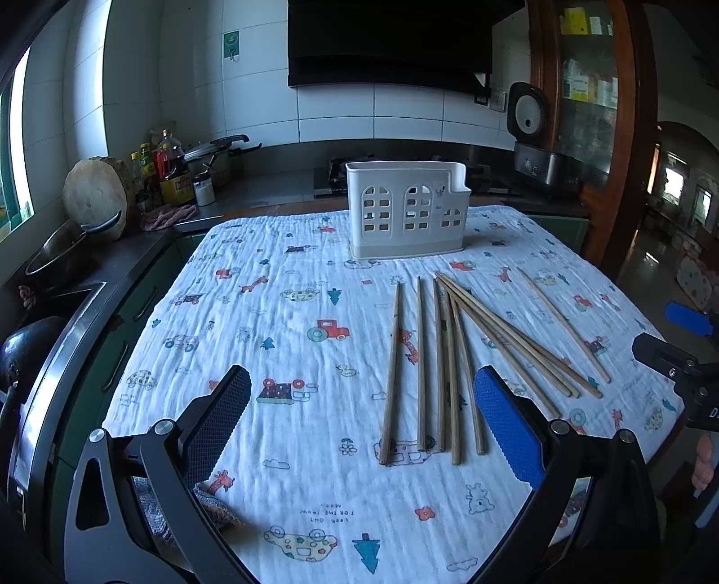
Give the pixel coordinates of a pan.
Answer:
[67,247]

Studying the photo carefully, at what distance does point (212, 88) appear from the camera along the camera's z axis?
2.702 ft

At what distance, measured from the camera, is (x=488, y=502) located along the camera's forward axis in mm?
146

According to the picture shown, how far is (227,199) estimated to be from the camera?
0.810m

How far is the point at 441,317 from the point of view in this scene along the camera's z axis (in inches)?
12.46

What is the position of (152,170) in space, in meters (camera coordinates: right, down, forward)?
(-0.738, -0.418, 0.692)

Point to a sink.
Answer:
(69, 305)

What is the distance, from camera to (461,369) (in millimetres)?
254

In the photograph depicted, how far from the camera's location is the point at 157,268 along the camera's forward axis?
0.589m

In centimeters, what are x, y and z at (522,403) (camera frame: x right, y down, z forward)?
(5.4, 3.8, 7.7)

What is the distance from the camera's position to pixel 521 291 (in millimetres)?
356

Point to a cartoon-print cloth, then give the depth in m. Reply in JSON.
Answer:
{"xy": [279, 314], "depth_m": 0.327}

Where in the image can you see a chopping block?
[94, 197]

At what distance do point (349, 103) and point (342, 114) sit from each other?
0.059m

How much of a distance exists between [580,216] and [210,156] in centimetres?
149.0

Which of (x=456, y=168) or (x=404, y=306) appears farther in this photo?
(x=456, y=168)

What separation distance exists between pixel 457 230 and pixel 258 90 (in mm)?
1055

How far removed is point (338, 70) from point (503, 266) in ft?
3.290

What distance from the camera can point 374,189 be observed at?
1.213 ft

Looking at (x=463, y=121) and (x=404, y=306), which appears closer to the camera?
(x=404, y=306)

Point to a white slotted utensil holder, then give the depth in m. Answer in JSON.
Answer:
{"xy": [406, 210], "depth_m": 0.393}

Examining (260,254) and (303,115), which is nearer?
(260,254)
